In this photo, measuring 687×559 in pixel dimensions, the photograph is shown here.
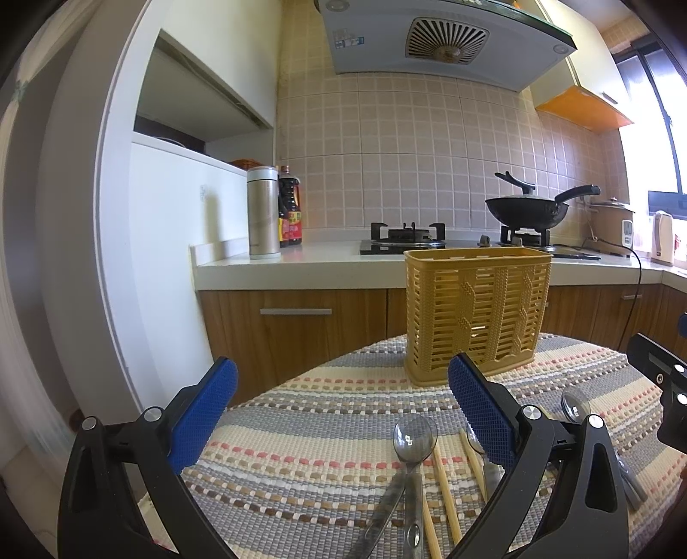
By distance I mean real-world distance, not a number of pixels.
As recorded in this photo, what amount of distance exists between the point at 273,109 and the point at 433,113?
67.5cm

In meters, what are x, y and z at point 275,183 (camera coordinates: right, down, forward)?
(-0.151, -0.224, 0.538)

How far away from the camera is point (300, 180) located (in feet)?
3.305

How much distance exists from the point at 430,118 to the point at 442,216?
43.1 cm

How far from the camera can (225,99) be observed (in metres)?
0.615

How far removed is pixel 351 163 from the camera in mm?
978

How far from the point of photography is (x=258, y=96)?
74.8cm

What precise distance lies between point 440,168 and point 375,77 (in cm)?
50.0

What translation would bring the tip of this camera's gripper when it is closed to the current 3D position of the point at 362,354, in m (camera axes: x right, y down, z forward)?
(0.027, 0.062, 0.229)

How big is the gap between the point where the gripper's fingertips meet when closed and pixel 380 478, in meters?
0.124

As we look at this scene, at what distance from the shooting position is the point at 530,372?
0.857ft

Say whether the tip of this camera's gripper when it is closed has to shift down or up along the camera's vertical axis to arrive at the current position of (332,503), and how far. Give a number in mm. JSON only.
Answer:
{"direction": "down", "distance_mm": 124}

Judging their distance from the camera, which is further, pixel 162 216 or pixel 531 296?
pixel 162 216

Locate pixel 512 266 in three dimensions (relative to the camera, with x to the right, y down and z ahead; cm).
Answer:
(18.2, -2.0, 24.1)

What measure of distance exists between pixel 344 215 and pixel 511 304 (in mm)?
850

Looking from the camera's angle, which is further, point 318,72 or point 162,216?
point 318,72

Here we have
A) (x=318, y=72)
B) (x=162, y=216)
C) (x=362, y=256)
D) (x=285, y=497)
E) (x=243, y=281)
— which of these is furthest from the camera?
(x=318, y=72)

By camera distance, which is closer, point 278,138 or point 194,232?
point 194,232

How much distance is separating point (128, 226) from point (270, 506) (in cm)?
41.3

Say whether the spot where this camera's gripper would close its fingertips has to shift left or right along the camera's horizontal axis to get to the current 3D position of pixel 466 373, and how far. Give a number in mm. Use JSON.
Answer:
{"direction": "right", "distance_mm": 48}

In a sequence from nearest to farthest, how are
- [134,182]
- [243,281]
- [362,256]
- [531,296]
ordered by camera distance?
[531,296] → [134,182] → [243,281] → [362,256]

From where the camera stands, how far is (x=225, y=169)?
0.607 m

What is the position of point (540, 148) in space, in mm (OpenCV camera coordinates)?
(937, -650, 869)

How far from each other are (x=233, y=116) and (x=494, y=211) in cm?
97.4

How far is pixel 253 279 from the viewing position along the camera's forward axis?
489mm

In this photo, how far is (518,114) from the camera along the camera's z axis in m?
0.841

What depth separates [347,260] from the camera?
47.5cm
